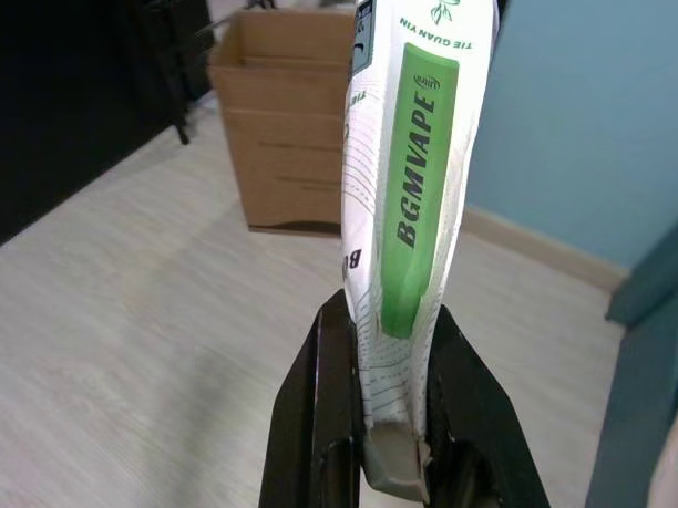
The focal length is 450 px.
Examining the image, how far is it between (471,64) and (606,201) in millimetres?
892

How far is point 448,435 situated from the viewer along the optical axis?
6.3 centimetres

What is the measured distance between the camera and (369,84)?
82 mm

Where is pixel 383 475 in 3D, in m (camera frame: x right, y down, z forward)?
(0.007, 0.033, 0.068)

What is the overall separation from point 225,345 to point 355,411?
2.863 ft

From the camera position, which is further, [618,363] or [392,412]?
[618,363]

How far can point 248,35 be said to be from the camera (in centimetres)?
85.4

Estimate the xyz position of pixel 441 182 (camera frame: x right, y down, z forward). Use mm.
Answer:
(17, -12, 76)

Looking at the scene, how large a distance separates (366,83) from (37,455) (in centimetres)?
95.0

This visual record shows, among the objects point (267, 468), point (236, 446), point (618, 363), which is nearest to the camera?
point (267, 468)

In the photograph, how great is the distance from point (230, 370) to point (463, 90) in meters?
0.856

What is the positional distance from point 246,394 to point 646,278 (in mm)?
809

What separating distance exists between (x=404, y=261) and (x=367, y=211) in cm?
1.0

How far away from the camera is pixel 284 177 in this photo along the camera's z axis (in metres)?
0.868

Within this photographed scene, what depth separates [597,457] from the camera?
832 mm

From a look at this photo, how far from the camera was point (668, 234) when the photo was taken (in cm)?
83.4

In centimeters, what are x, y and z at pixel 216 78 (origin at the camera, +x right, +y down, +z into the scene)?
(-20.6, -29.7, 75.9)

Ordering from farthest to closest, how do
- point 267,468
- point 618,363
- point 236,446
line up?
point 618,363
point 236,446
point 267,468

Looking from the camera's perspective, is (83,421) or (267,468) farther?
(83,421)

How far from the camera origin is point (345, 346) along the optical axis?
2.84 inches

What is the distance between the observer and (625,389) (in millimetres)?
855

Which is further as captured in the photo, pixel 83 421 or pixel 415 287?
pixel 83 421

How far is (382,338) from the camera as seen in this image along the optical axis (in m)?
0.071
